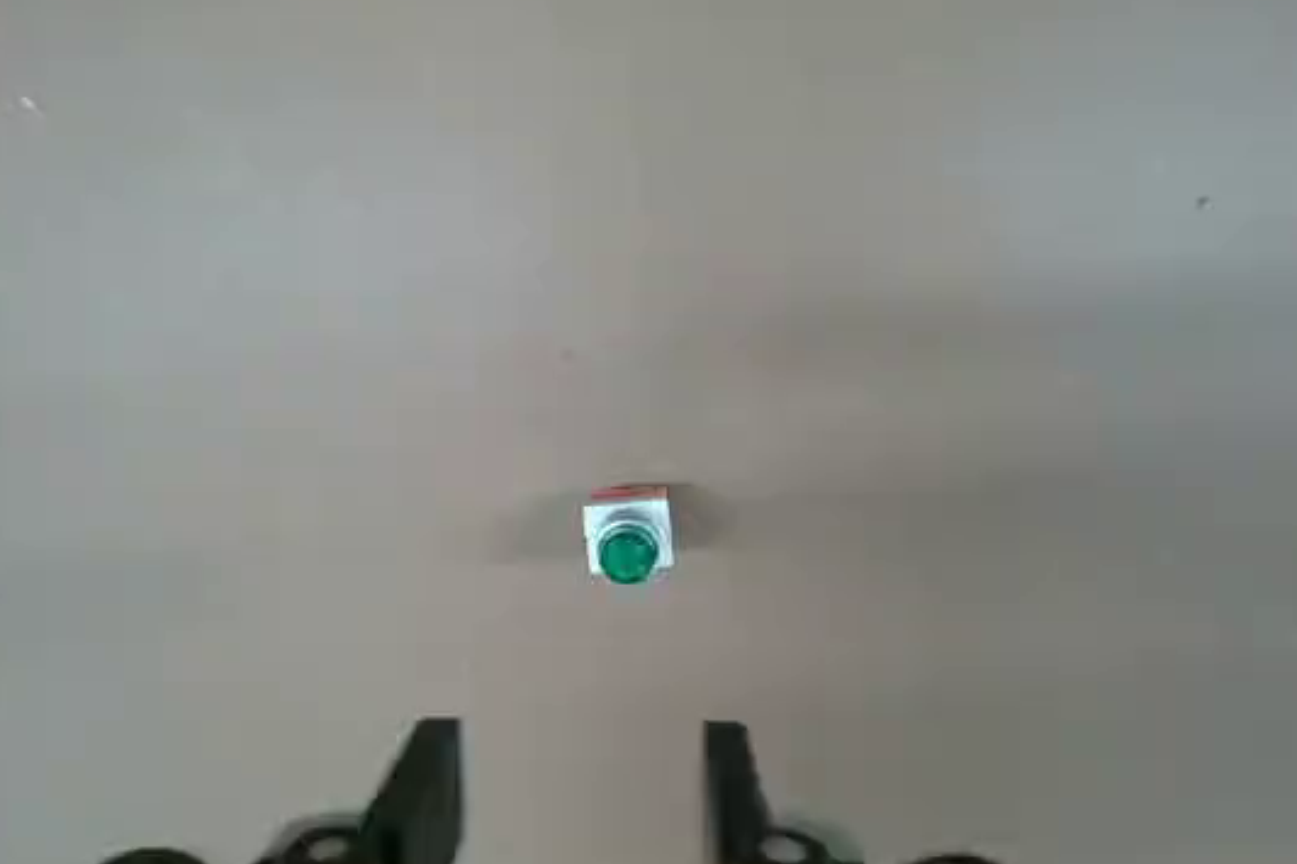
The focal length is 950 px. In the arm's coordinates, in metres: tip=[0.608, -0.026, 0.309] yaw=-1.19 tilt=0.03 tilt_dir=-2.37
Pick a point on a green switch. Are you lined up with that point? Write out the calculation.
Green switch: pixel (631, 539)
Going straight down, the gripper lands at: (621, 472)
Gap right in the picture ≈ 0.006 m
Gap up in the picture ≈ -0.017 m
Picture right, in the arm's axes = (cos(yaw), sin(yaw)) = (cos(-1.19), sin(-1.19)) = (0.372, -0.928)
Picture up, in the arm's axes = (-sin(yaw), cos(yaw)) = (0.928, 0.372)
Move = gap right × picture right + gap up × picture up = 0.006 × (0.372, -0.928) + (-0.017) × (0.928, 0.372) = (-0.014, -0.012) m
Target = tip + move = (0.608, -0.026) + (-0.014, -0.012) = (0.594, -0.038) m
Distance to move = √((-0.014)² + (-0.012)²) = 0.018 m
Lined up (within 0.02 m)? 0.018 < 0.02, so yes
